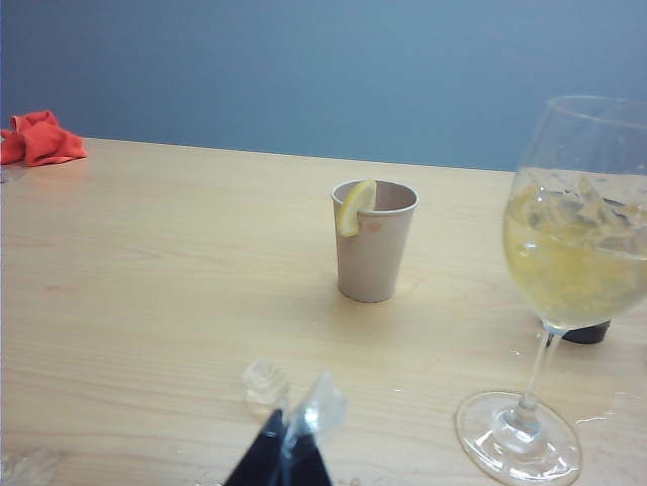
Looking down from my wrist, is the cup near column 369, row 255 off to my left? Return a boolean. false
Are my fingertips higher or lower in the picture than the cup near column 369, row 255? lower
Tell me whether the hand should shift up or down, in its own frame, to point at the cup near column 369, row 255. down
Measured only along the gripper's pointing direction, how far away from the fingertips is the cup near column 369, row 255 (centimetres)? 26.4
